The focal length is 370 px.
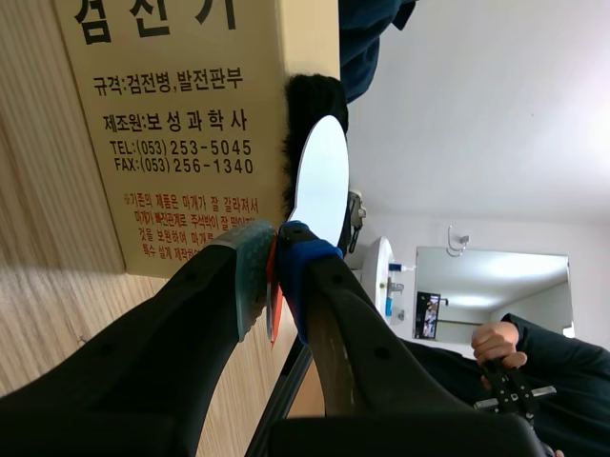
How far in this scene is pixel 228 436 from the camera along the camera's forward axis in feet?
1.06

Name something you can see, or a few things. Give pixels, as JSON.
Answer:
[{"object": "thin reddish handle", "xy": [273, 295]}]

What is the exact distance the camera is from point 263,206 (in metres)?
0.15

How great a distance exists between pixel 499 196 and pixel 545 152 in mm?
446

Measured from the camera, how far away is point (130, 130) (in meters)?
0.16

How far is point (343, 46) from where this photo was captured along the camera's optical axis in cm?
52.9

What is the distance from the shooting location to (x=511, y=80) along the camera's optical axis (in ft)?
3.96

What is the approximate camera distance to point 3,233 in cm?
14.0

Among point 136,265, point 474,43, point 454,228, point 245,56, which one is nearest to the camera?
point 245,56

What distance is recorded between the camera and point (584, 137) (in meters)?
1.41

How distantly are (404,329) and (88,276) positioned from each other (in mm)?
2318

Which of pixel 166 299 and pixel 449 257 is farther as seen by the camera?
pixel 449 257

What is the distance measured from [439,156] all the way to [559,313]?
127.9 centimetres

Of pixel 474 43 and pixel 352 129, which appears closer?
pixel 474 43

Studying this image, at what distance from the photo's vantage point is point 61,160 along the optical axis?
0.528 ft

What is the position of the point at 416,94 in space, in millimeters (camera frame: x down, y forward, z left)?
(-480, 1355, -387)

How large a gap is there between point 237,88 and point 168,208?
0.07 m

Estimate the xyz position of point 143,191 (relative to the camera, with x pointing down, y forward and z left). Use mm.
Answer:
(-16, 173, 78)
